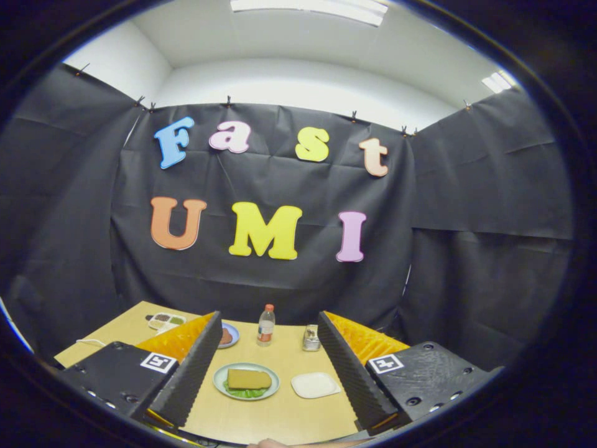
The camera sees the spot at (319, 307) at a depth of 104.7 cm.
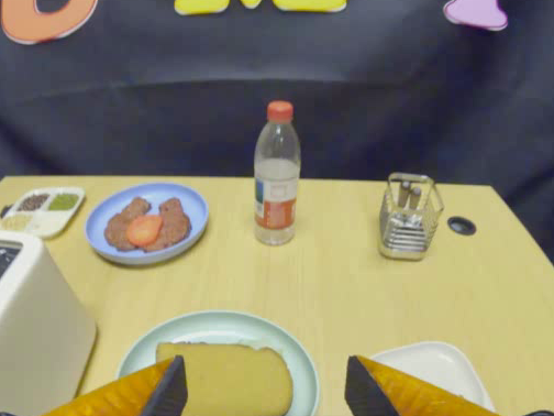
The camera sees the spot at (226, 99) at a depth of 72.8 cm.
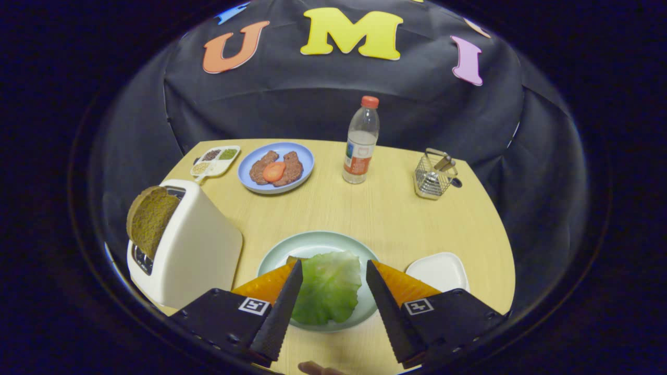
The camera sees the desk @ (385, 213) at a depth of 36.3 cm.
